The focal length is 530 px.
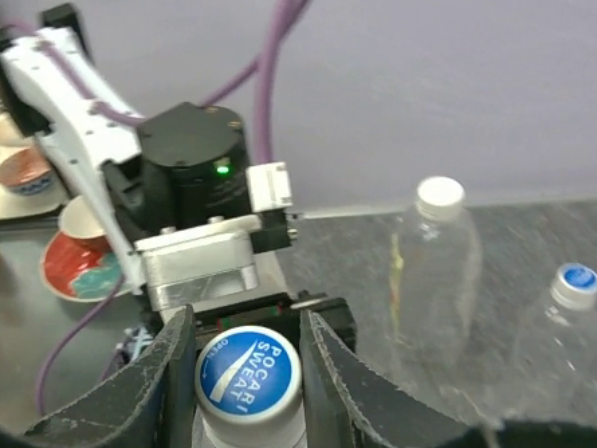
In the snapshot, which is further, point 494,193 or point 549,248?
point 494,193

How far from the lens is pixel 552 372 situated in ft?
1.535

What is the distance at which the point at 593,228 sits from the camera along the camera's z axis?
29.33 inches

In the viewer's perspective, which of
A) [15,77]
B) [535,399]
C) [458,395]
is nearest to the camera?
[15,77]

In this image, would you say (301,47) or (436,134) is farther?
(436,134)

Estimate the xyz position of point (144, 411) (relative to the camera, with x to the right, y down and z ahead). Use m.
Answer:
(-0.024, 0.030, 0.080)

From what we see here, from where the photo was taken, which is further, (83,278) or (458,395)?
(83,278)

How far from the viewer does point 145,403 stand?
7.9cm

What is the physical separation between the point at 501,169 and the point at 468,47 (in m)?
0.217

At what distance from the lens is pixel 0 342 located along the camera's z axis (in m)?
0.697

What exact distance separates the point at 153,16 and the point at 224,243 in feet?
1.940

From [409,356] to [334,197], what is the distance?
34.0cm

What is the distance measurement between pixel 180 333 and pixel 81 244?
27.59 inches

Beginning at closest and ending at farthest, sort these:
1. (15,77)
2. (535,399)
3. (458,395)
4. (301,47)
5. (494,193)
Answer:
1. (15,77)
2. (535,399)
3. (458,395)
4. (301,47)
5. (494,193)

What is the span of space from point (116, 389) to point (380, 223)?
0.730 meters

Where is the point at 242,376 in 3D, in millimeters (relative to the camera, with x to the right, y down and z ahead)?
(-14, 37, 123)

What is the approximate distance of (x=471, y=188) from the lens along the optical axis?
87.1cm

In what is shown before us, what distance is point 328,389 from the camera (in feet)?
0.304

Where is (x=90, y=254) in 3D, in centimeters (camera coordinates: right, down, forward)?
(-31.9, 4.6, 78.2)

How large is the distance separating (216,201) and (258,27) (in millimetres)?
487

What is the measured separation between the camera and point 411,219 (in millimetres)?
517

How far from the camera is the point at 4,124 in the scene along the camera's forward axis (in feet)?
3.153

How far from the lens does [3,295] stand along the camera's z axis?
2.501 feet
